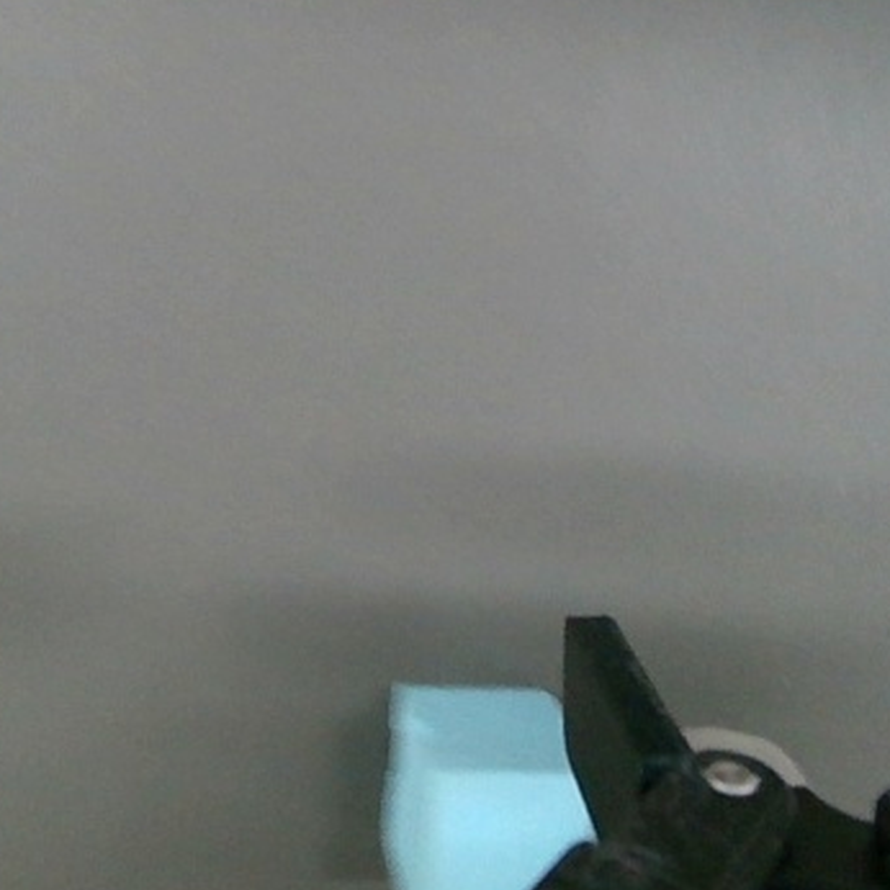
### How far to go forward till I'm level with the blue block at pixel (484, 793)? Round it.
6 inches

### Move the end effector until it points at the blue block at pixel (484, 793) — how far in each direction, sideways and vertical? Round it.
right by 2 inches / down by 4 inches

